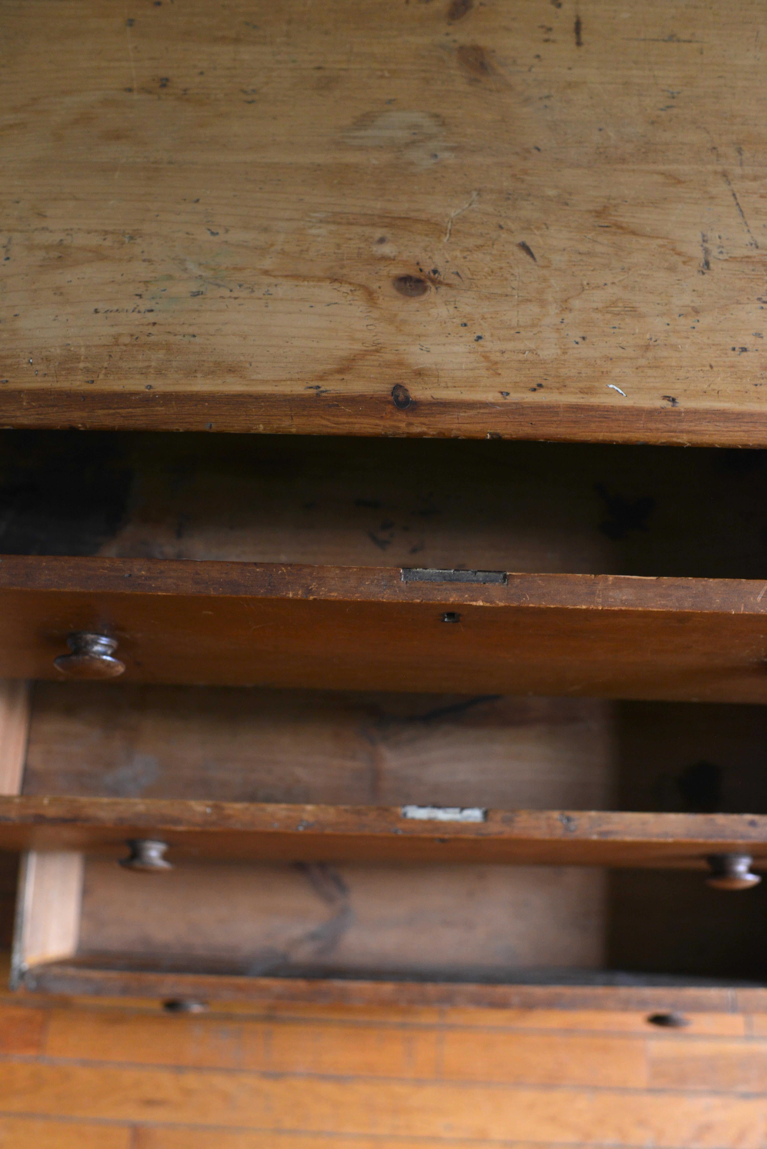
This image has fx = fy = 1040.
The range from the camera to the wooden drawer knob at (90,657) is 68.0 cm.
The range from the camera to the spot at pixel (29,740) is 93.5 cm.
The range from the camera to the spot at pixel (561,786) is 91.6 cm.
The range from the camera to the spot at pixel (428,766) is 92.5 cm.
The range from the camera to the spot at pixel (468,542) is 86.2 cm.
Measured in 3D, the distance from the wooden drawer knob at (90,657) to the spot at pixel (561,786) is 44.1 cm.
